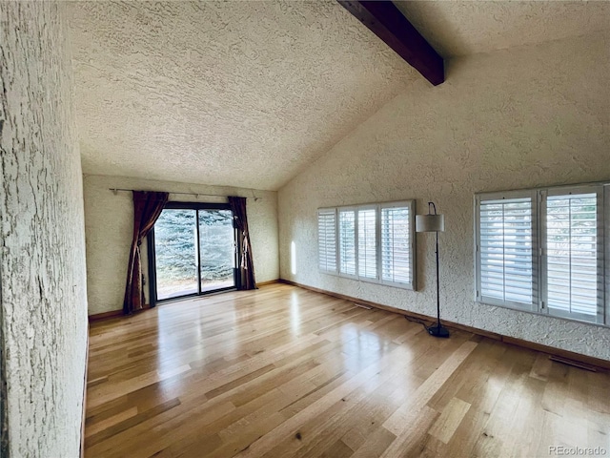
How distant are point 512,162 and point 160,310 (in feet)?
17.8

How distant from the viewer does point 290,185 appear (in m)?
5.88

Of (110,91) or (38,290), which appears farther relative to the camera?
(110,91)

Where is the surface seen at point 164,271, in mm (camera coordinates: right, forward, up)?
(-2602, 4828, -785)

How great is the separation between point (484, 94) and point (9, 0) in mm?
3892

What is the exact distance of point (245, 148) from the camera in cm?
416

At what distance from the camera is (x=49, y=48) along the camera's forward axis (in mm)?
948

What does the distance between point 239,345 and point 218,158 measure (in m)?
2.88

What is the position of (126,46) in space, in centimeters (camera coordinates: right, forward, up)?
(-155, 226, 158)

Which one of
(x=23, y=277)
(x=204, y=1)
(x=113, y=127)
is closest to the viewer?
(x=23, y=277)

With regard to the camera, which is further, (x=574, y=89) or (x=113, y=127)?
(x=113, y=127)

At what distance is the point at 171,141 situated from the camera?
3623mm

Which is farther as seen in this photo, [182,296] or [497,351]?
[182,296]

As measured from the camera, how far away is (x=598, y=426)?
182cm

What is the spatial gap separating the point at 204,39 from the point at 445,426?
3.67m

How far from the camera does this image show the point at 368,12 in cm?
222

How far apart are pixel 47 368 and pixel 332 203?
14.7ft

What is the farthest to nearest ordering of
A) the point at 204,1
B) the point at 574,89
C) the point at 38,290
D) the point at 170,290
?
the point at 170,290 → the point at 574,89 → the point at 204,1 → the point at 38,290

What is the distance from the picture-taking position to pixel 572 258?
256 cm

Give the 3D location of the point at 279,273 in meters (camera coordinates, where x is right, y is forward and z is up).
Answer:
(-0.62, 6.39, -1.09)

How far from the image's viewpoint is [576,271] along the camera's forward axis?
2547mm

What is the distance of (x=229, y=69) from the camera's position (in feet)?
8.88

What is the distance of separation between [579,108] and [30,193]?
3.96 metres
